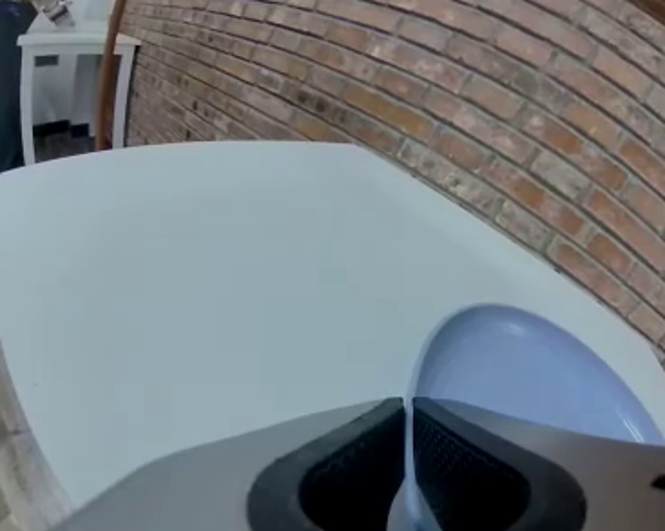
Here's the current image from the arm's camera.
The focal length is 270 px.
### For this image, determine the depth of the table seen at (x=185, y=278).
0.18 m.

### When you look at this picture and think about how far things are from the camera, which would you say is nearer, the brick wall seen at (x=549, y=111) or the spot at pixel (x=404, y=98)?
The brick wall seen at (x=549, y=111).

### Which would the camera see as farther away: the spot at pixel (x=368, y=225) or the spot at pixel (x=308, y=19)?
The spot at pixel (x=308, y=19).

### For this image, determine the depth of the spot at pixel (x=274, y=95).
0.70 m.

